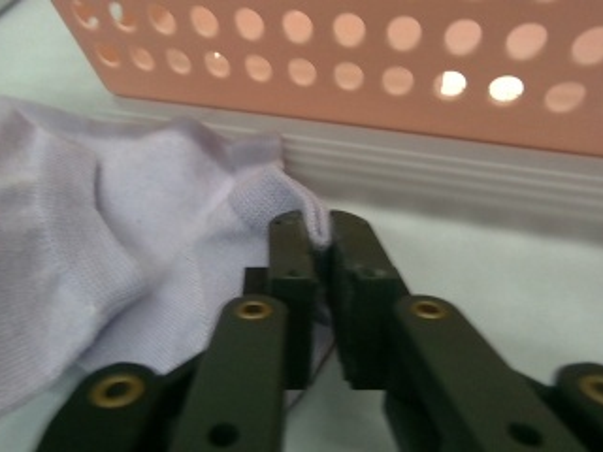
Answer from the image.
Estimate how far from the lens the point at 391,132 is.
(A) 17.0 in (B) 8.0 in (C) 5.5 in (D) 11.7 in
C
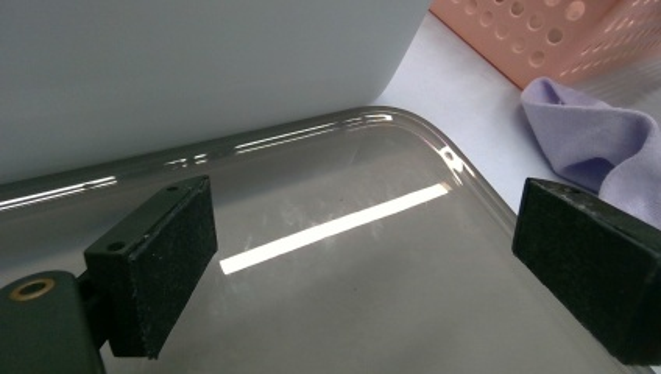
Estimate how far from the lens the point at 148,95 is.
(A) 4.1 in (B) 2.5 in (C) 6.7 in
A
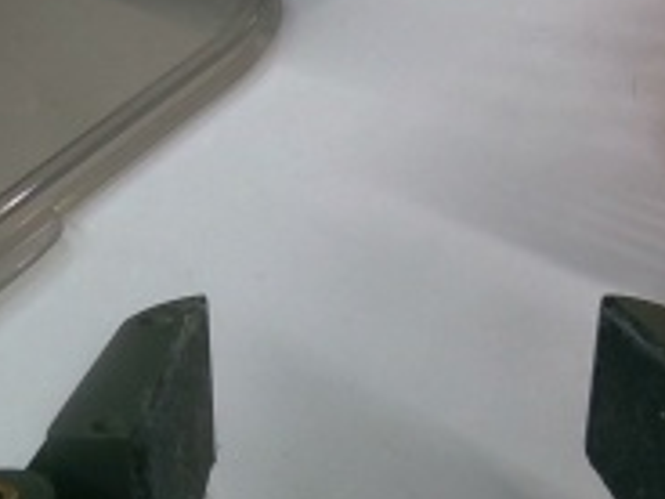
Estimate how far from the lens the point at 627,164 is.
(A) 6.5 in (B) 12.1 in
A
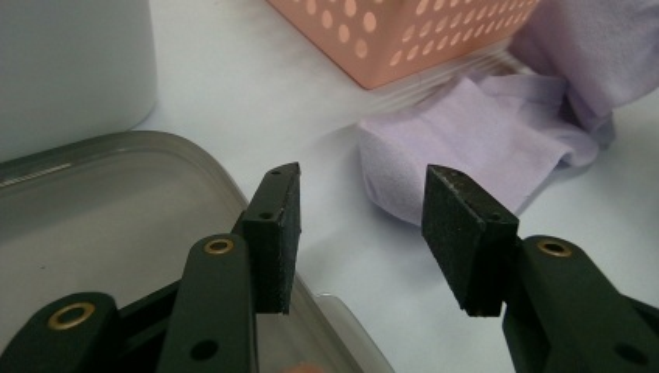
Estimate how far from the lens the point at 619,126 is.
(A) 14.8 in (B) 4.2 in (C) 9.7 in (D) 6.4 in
C
